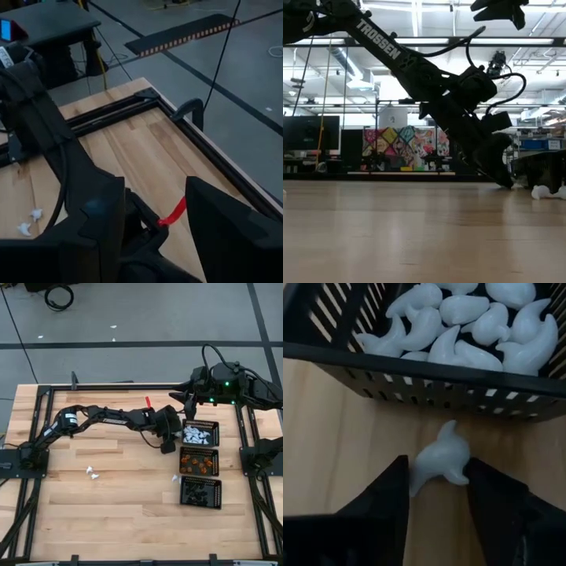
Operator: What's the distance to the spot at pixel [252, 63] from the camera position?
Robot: roughly 2.6 m
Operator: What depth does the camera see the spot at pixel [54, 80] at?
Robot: roughly 2.6 m
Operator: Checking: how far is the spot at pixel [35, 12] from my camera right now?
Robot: roughly 1.2 m
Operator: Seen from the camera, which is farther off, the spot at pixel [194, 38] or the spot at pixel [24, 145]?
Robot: the spot at pixel [194, 38]
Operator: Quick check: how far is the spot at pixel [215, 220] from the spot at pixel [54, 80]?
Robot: roughly 2.8 m
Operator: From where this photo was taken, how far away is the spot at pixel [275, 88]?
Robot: roughly 2.2 m
